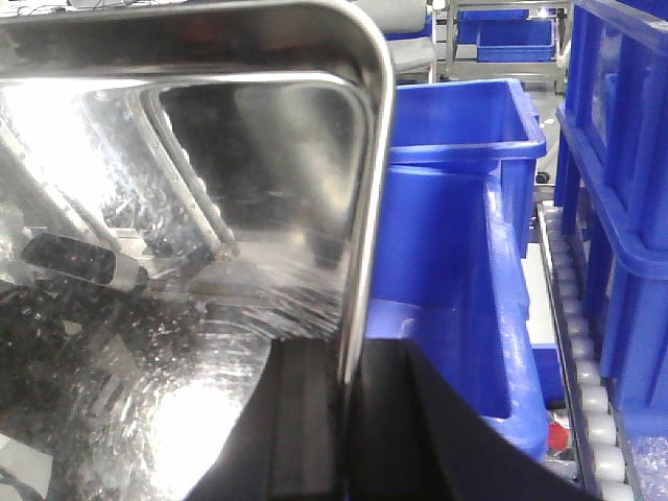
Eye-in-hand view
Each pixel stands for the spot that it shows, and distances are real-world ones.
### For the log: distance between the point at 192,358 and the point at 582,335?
480 mm

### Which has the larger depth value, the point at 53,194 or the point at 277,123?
The point at 53,194

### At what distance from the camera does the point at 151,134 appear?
230 mm

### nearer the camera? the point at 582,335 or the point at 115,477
The point at 115,477

